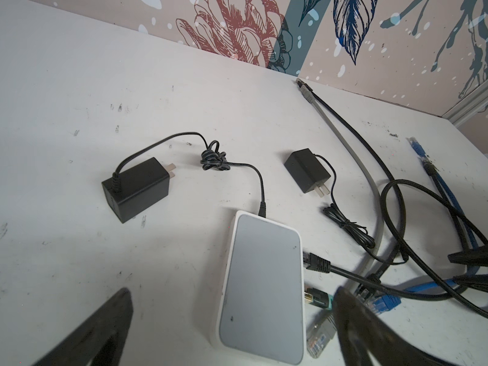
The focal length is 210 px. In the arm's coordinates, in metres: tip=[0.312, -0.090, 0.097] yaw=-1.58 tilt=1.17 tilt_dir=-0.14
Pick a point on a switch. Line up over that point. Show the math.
Switch: at (266, 285)
Where the gripper would land: (196, 323)
Error right in the image: about 0.051 m
Error up in the image: about 0.023 m
Image right, in the arm's axes = (cos(yaw), sin(yaw)) = (cos(-1.58), sin(-1.58)) = (-0.009, -1.000)
Image up, in the arm's axes = (-sin(yaw), cos(yaw)) = (1.000, -0.009)
Move = error right * image right + error up * image up = 0.051 * (-0.009, -1.000) + 0.023 * (1.000, -0.009) = (0.023, -0.051) m
New position = tip + move = (0.312, -0.090) + (0.023, -0.051) = (0.335, -0.141) m
Distance to move = sqrt(0.023^2 + (-0.051)^2) = 0.056 m
Lined up before moving (within 0.02 m)? 0.056 >= 0.02, so no
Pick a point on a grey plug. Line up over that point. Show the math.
Grey plug: at (321, 336)
Where the gripper would land: (196, 323)
Error right in the image: about 0.107 m
Error up in the image: about -0.007 m
Image right, in the arm's axes = (cos(yaw), sin(yaw)) = (cos(-1.58), sin(-1.58)) = (-0.009, -1.000)
Image up, in the arm's axes = (-sin(yaw), cos(yaw)) = (1.000, -0.009)
Move = error right * image right + error up * image up = 0.107 * (-0.009, -1.000) + (-0.007) * (1.000, -0.009) = (-0.008, -0.107) m
New position = tip + move = (0.312, -0.090) + (-0.008, -0.107) = (0.304, -0.197) m
Distance to move = sqrt((-0.008)^2 + (-0.107)^2) = 0.107 m
Lined up before moving (within 0.02 m)? 0.107 >= 0.02, so no
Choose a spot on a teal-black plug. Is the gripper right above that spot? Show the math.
Teal-black plug: at (318, 298)
Where the gripper would land: (196, 323)
Error right in the image: about 0.107 m
Error up in the image: about 0.019 m
Image right, in the arm's axes = (cos(yaw), sin(yaw)) = (cos(-1.58), sin(-1.58)) = (-0.009, -1.000)
Image up, in the arm's axes = (-sin(yaw), cos(yaw)) = (1.000, -0.009)
Move = error right * image right + error up * image up = 0.107 * (-0.009, -1.000) + 0.019 * (1.000, -0.009) = (0.018, -0.107) m
New position = tip + move = (0.312, -0.090) + (0.018, -0.107) = (0.330, -0.197) m
Distance to move = sqrt(0.018^2 + (-0.107)^2) = 0.109 m
Lined up (within 0.02 m)? 0.109 >= 0.02, so no
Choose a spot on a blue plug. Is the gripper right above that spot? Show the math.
Blue plug: at (383, 301)
Where the gripper would land: (196, 323)
Error right in the image: about 0.184 m
Error up in the image: about 0.020 m
Image right, in the arm's axes = (cos(yaw), sin(yaw)) = (cos(-1.58), sin(-1.58)) = (-0.009, -1.000)
Image up, in the arm's axes = (-sin(yaw), cos(yaw)) = (1.000, -0.009)
Move = error right * image right + error up * image up = 0.184 * (-0.009, -1.000) + 0.020 * (1.000, -0.009) = (0.018, -0.184) m
New position = tip + move = (0.312, -0.090) + (0.018, -0.184) = (0.330, -0.274) m
Distance to move = sqrt(0.018^2 + (-0.184)^2) = 0.185 m
Lined up (within 0.02 m)? 0.185 >= 0.02, so no
